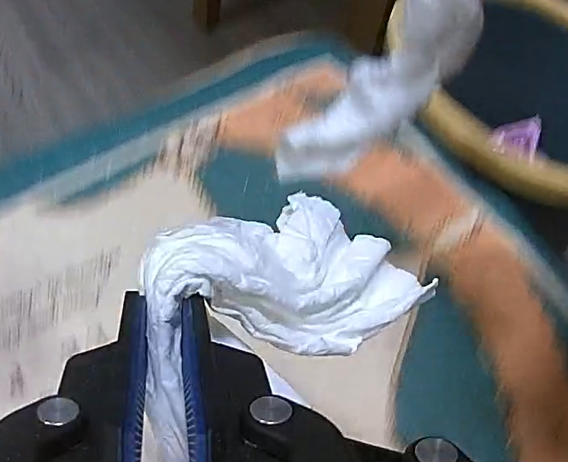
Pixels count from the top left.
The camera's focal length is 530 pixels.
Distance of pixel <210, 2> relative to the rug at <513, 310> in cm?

approx. 66.9 cm

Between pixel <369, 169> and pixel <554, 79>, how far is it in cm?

approx. 29.7 cm

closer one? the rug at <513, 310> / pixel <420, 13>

pixel <420, 13>

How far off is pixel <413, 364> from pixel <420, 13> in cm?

approx. 17.6 cm

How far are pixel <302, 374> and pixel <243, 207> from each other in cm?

approx. 10.9 cm

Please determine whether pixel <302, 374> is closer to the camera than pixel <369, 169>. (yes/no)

yes

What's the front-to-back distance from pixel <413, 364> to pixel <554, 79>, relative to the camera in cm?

approx. 21.4 cm

